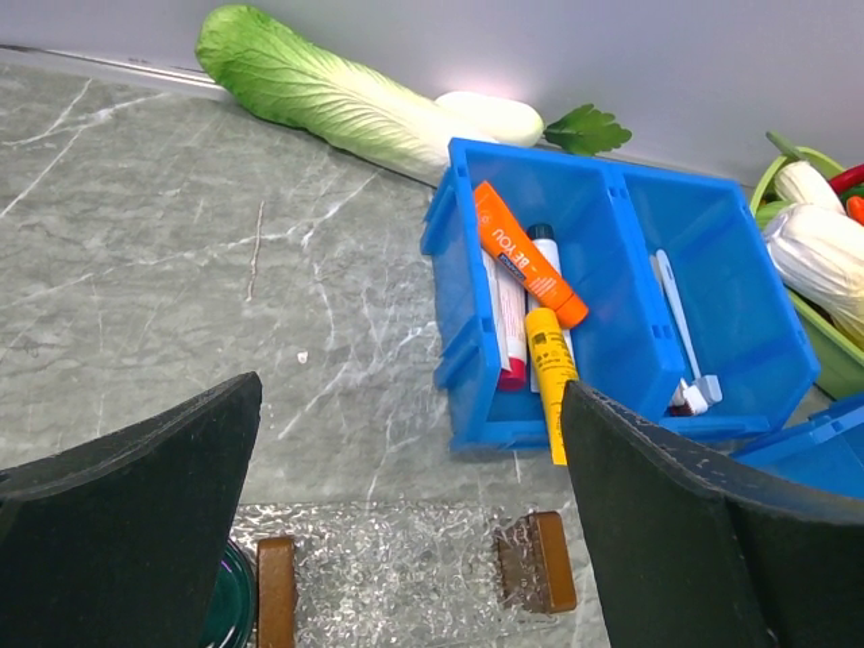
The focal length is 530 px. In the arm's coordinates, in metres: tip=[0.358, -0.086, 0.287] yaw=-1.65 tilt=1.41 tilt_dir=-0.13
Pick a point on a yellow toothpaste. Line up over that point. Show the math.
Yellow toothpaste: pixel (554, 365)
Spot straight below the gripper: (308, 534)
Offset right in the picture ~ 0.170 m
Offset up in the picture ~ 0.128 m
Picture right, in the arm's axes = (cos(yaw), sin(yaw)) = (cos(-1.65), sin(-1.65)) = (-0.079, -0.997)
Picture up, in the arm's axes = (-sin(yaw), cos(yaw)) = (0.997, -0.079)
Move = offset right * picture right + offset up * picture up = 0.170 * (-0.079, -0.997) + 0.128 * (0.997, -0.079) = (0.114, -0.180) m
Goal = tip + move = (0.358, -0.086) + (0.114, -0.180) = (0.472, -0.266) m
Distance to move = sqrt(0.114**2 + (-0.180)**2) = 0.213 m
Lined up before the move (within 0.02 m)? 0.213 >= 0.02, so no
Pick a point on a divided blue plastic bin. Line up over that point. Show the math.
Divided blue plastic bin: pixel (613, 212)
Spot straight below the gripper: (308, 534)
Offset right in the picture ~ 0.213 m
Offset up in the picture ~ 0.255 m
Picture right, in the arm's axes = (cos(yaw), sin(yaw)) = (cos(-1.65), sin(-1.65)) = (-0.079, -0.997)
Picture up, in the arm's axes = (-sin(yaw), cos(yaw)) = (0.997, -0.079)
Move = offset right * picture right + offset up * picture up = 0.213 * (-0.079, -0.997) + 0.255 * (0.997, -0.079) = (0.237, -0.233) m
Goal = tip + move = (0.358, -0.086) + (0.237, -0.233) = (0.595, -0.319) m
Distance to move = sqrt(0.237**2 + (-0.233)**2) = 0.332 m
Lined up before the move (within 0.02 m)? 0.332 >= 0.02, so no
